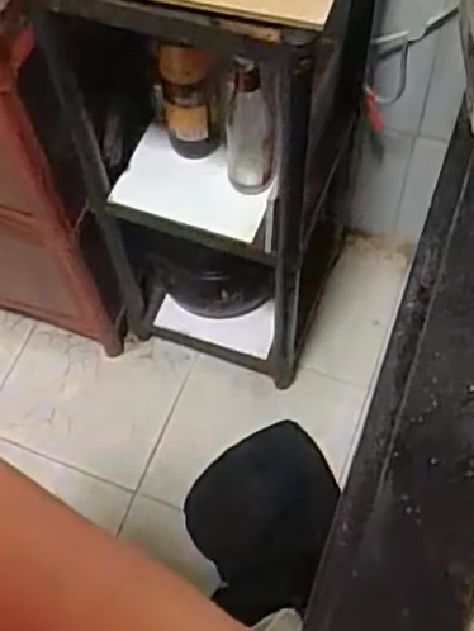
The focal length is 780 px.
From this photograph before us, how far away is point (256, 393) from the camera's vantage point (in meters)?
1.338

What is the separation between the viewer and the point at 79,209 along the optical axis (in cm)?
101.7

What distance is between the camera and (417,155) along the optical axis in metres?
1.186

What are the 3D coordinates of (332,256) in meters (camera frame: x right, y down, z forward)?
(0.167, -0.104, 1.363)

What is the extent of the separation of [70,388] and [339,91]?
0.657 m

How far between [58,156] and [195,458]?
1.816ft

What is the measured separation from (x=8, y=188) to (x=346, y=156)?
50.1 cm

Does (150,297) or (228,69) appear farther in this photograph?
(150,297)

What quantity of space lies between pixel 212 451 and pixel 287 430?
12.7 cm

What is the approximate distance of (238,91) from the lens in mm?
863

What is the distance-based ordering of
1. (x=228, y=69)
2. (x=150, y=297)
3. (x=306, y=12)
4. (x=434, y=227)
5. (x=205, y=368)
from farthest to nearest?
(x=205, y=368)
(x=150, y=297)
(x=228, y=69)
(x=306, y=12)
(x=434, y=227)

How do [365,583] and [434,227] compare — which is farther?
[434,227]

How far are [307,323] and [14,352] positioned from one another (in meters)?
0.515

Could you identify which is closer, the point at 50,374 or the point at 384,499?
the point at 384,499

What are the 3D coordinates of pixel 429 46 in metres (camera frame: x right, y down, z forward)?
(0.251, -0.352, 1.000)

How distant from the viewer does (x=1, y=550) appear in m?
0.287

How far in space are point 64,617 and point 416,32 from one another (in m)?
0.889

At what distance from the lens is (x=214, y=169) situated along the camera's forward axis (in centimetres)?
100.6

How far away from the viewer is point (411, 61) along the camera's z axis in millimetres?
1016

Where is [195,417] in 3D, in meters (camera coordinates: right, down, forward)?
(-0.069, 0.168, 1.303)

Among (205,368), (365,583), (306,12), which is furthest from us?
(205,368)

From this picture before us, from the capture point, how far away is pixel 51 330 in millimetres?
1377

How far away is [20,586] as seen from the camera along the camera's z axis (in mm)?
286
